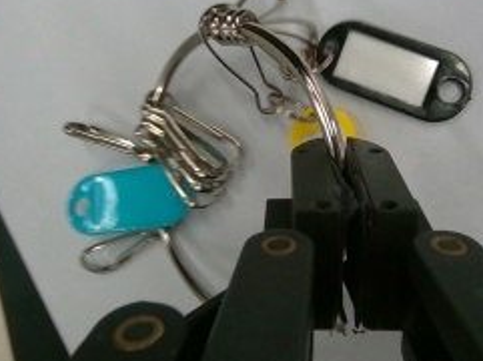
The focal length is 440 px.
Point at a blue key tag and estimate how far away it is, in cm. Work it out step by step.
Position in the image: (125, 201)
Edge pixels: (70, 206), (175, 194)
Span in pixels = √((175 − 70)² + (206 − 194)²) = 106 px
Real span ≈ 3.7 cm
Distance = focal length × real span ÷ span in pixels = 440 × 3.7 ÷ 106 = 15.4 cm
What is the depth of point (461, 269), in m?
0.065
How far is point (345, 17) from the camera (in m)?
0.141
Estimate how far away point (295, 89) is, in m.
0.146
